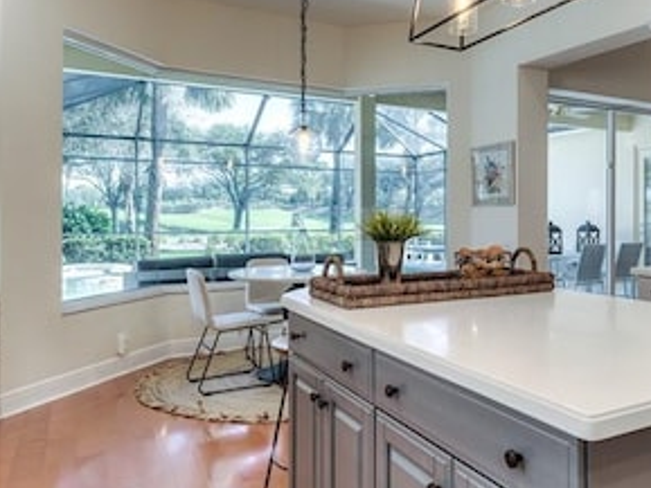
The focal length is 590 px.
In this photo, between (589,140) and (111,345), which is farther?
(589,140)

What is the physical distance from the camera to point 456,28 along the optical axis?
214cm

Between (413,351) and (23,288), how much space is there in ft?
11.6

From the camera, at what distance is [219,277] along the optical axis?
19.3ft

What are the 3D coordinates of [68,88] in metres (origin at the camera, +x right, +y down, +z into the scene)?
(-1.89, -1.19, 4.84)

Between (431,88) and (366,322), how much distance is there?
4.47 m

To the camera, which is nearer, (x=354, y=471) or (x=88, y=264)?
(x=354, y=471)

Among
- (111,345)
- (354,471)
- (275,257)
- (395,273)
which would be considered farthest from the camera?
(275,257)

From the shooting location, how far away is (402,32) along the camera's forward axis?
18.6ft

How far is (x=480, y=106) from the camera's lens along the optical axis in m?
5.41

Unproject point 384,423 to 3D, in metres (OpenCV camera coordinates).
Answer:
(0.17, 0.47, 1.59)

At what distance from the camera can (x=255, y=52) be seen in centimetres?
562

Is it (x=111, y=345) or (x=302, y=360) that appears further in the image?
(x=111, y=345)

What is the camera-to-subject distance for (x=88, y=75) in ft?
16.5

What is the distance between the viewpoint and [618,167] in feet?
18.6

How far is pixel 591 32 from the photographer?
4007 mm

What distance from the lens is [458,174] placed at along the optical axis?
18.3 feet

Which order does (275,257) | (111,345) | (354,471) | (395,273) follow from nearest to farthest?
(354,471) < (395,273) < (111,345) < (275,257)

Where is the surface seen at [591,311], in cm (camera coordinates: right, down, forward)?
(87, 22, 183)

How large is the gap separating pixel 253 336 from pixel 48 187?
2087mm

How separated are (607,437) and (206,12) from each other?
532 cm

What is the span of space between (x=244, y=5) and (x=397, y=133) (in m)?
1.90

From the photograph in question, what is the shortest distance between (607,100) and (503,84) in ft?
3.72
